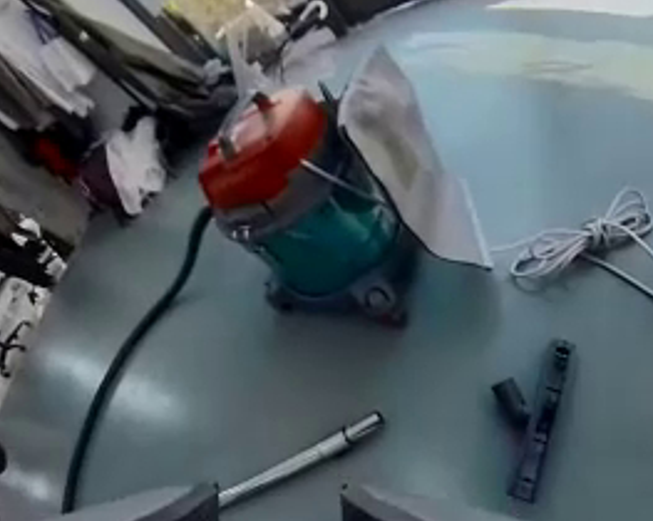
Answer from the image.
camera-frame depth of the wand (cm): 65.9
